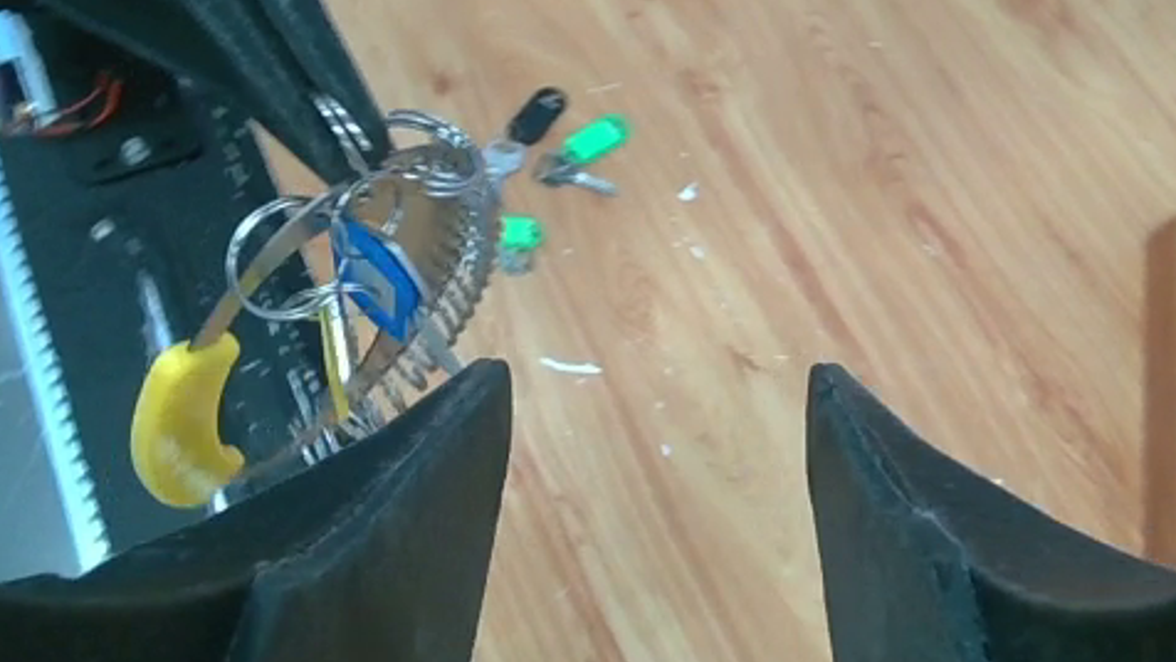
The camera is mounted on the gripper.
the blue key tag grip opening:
0.5 in
